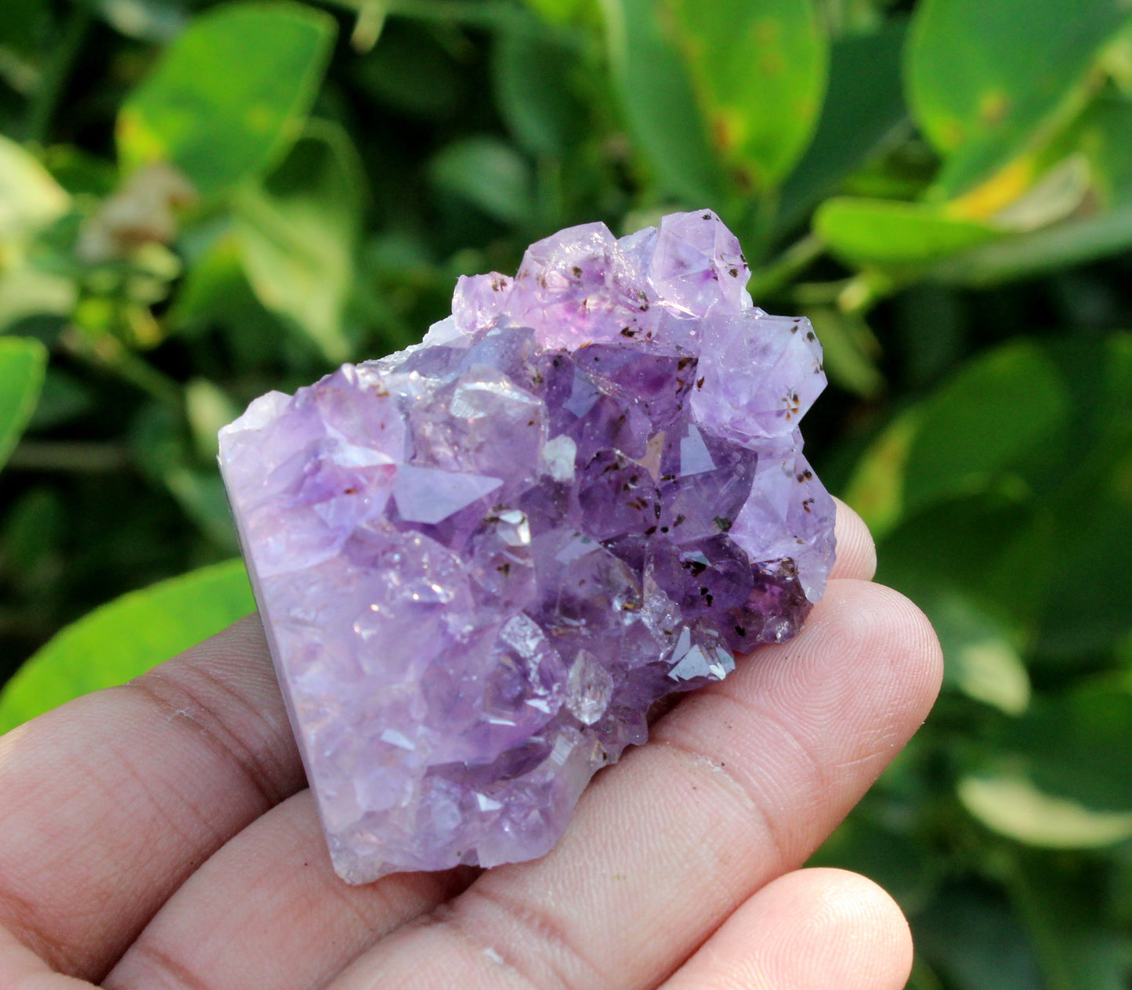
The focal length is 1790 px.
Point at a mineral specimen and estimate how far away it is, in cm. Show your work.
Position in the image: (529, 536)
Opposite edges: (316, 794), (746, 265)
Apparent size = sqrt((746 - 316)^2 + (794 - 265)^2) = 682 px
True size ≈ 5.6 cm
Distance = focal length * true size / apparent size = 1790 * 5.6 / 682 = 14.7 cm
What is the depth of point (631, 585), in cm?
14.8
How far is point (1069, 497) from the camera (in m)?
0.200
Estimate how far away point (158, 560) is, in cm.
21.0
